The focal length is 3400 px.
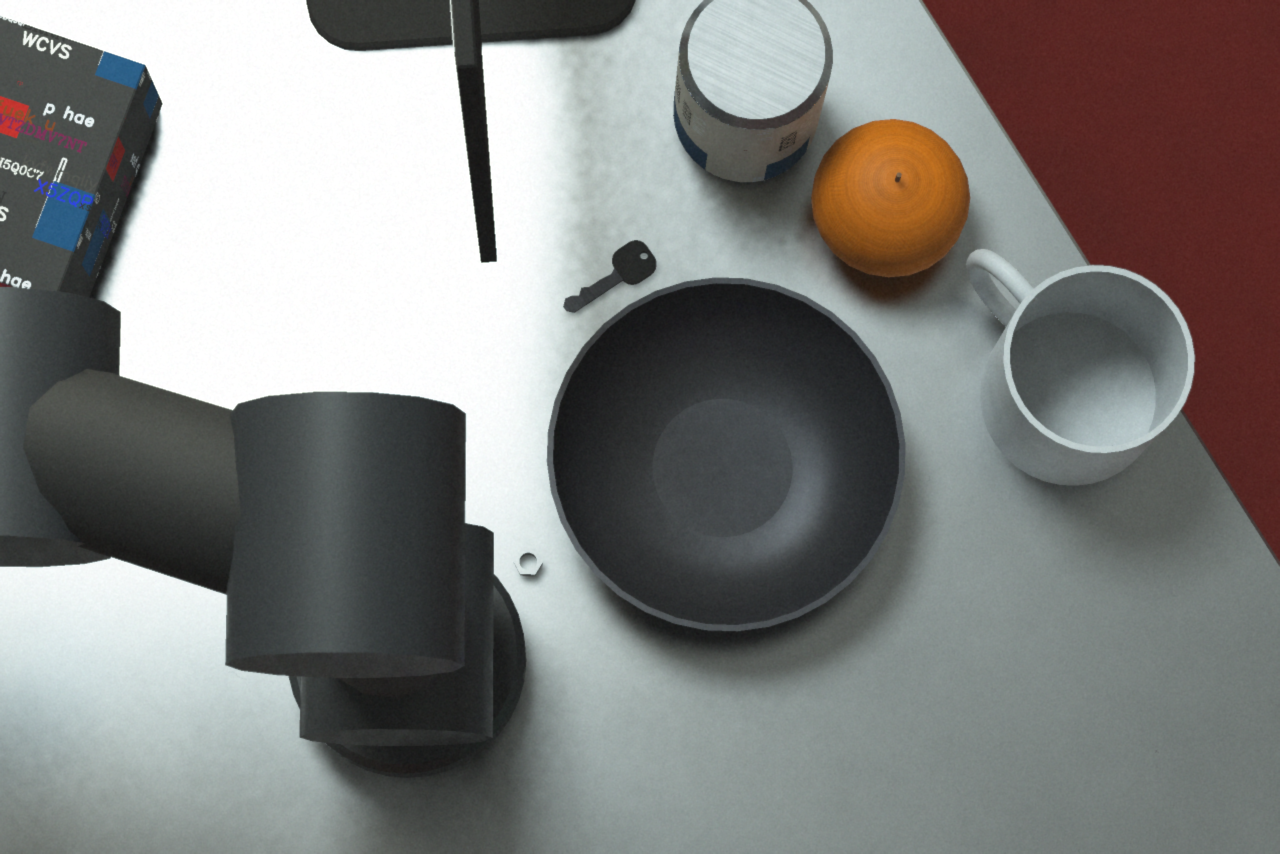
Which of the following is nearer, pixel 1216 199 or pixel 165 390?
pixel 165 390

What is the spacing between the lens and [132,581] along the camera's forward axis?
168.6 centimetres

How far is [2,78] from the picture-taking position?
1656 mm

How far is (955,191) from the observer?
1666 millimetres

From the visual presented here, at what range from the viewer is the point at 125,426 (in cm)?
127.6

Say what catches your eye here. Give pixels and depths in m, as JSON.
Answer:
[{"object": "can", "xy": [751, 85], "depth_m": 1.623}, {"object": "bowl", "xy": [726, 454], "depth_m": 1.699}]

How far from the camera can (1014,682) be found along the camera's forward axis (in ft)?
5.527

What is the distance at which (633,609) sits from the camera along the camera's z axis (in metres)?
1.688

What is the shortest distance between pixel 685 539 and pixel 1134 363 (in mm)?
244

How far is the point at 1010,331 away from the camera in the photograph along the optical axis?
1618mm

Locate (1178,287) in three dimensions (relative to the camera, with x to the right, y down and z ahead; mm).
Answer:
(399, -103, 2519)

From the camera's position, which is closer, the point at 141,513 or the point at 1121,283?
the point at 141,513

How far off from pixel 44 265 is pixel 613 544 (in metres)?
0.308

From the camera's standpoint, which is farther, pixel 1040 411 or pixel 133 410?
pixel 1040 411

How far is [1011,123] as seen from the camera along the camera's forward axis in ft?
8.331

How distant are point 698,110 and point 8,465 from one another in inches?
18.63

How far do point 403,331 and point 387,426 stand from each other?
475 millimetres

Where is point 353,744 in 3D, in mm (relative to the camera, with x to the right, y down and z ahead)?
(-135, 149, 1598)
